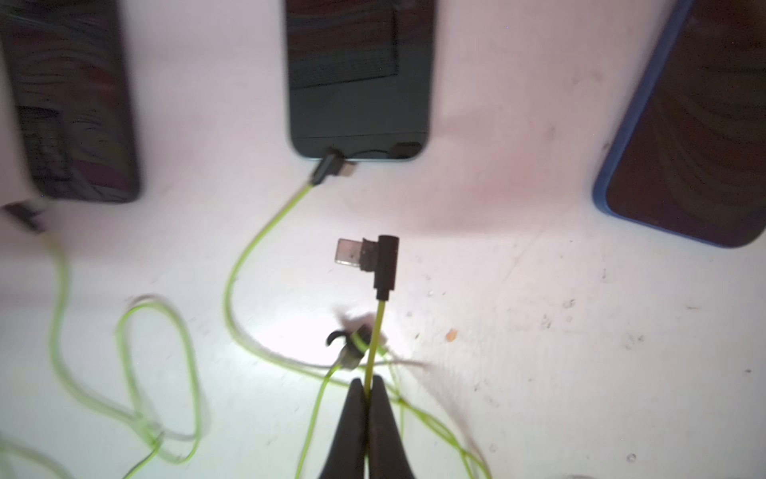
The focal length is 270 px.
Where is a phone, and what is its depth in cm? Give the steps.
Position in the image: (360, 45)
Edges: (288, 80), (431, 80)
Size in the image = 431 - 288 = 143 px
True size ≈ 7.1 cm
Depth = focal length * true size / size in the image = 270 * 7.1 / 143 = 13.4 cm
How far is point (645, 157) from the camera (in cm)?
12.1
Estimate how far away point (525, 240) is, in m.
0.141
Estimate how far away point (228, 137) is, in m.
0.148
